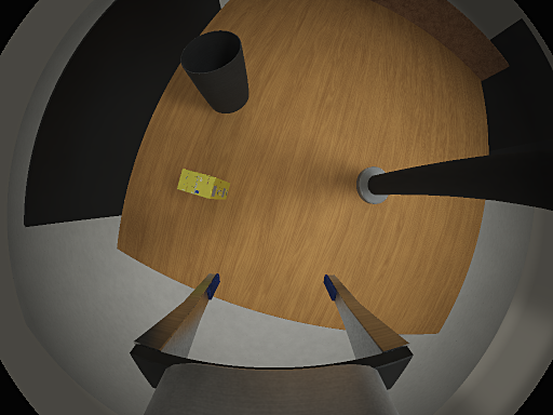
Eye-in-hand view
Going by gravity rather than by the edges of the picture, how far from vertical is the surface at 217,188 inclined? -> about 1°
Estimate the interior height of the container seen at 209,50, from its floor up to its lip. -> about 6.7 inches
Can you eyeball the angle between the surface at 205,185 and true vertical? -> about 89°
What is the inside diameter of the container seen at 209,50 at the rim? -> about 4.3 inches
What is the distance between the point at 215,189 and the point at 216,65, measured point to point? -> about 11.6 inches
